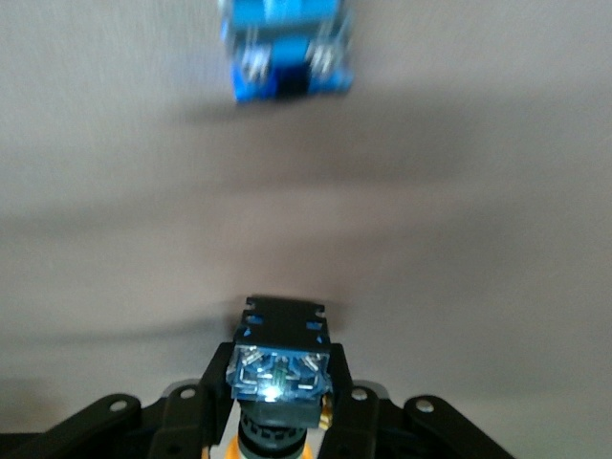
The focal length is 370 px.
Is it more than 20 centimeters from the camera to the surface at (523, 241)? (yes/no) No
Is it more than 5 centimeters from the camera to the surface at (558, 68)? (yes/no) Yes
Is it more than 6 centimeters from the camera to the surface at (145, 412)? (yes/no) Yes
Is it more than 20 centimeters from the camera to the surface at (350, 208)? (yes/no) No
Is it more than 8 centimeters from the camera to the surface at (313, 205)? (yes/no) Yes
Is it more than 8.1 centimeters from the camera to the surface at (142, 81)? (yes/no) Yes
